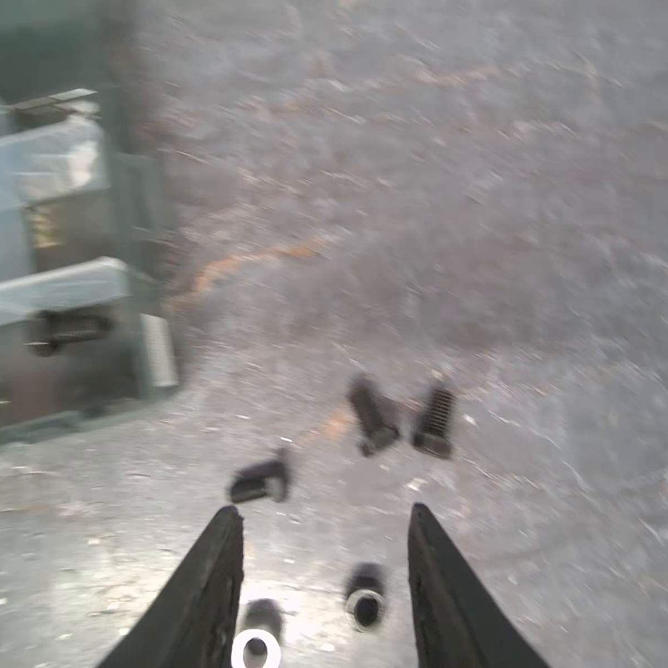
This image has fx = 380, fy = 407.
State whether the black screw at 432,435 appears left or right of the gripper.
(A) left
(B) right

B

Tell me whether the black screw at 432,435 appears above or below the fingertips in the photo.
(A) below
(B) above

B

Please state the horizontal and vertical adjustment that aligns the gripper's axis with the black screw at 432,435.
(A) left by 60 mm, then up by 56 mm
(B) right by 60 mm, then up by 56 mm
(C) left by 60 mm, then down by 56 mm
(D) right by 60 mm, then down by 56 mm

D

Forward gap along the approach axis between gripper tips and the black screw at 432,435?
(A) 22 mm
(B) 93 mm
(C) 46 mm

B

